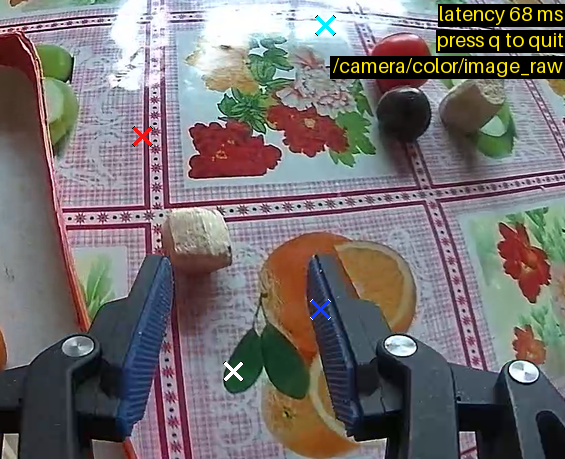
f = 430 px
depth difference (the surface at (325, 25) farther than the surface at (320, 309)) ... 0.123 m
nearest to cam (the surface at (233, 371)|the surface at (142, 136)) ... the surface at (233, 371)
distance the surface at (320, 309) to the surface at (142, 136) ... 0.119 m
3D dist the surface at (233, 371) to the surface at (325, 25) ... 0.194 m
